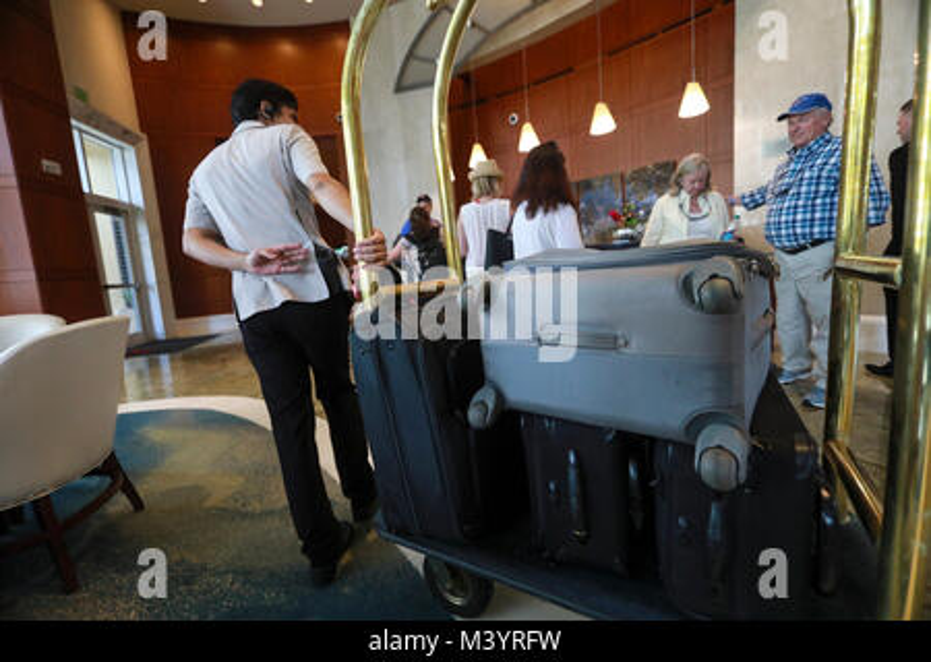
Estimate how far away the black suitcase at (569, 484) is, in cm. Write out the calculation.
Endpoints: (574, 422), (579, 564)
True size ≈ 27.5 cm
Size in pixels = √((579 − 574)² + (564 − 422)²) = 142 px
Focal length ≈ 440 px
Distance = focal length × true size / size in pixels = 440 × 27.5 / 142 = 85.2 cm
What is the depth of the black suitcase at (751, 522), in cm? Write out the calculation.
Endpoints: (770, 377), (770, 619)
True size ≈ 39.1 cm
Size in pixels = 619 − 377 = 242 px
Distance = focal length × true size / size in pixels = 440 × 39.1 / 242 = 71.1 cm
